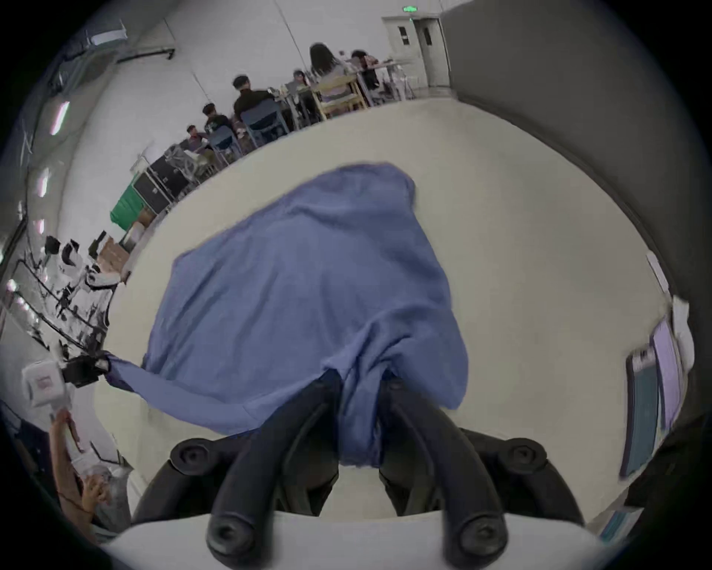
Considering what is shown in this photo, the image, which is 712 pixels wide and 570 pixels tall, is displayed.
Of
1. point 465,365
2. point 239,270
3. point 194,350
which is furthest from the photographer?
point 239,270

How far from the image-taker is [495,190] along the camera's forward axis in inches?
11.44

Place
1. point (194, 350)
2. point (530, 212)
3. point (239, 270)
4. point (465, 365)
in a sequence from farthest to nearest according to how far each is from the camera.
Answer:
point (239, 270)
point (194, 350)
point (530, 212)
point (465, 365)

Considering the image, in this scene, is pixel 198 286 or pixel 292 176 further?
pixel 292 176

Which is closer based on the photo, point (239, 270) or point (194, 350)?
point (194, 350)

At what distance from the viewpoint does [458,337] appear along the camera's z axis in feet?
0.641

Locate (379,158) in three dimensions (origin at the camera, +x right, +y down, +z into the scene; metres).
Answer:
(0.056, -0.307, 0.450)

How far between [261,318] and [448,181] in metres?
0.388

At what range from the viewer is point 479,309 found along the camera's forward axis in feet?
0.667

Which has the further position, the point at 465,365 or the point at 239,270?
the point at 239,270

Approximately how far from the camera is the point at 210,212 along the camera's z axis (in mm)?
637

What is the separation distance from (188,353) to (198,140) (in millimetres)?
4803

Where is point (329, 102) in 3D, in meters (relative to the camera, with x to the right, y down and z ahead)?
(-0.311, -2.194, 1.896)

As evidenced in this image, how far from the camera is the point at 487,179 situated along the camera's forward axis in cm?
31.2

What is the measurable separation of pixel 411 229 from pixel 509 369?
21.5cm

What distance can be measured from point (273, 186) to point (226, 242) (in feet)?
0.757

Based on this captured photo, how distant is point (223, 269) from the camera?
36.6 centimetres

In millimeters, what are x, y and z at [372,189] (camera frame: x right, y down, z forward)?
(28, -163, 335)

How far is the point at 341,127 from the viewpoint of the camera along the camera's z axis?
723 mm

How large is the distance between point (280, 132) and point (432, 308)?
3.721m

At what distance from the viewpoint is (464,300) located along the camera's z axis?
214 mm

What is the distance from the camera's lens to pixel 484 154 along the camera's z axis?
1.186 feet

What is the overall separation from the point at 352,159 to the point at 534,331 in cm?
53.2
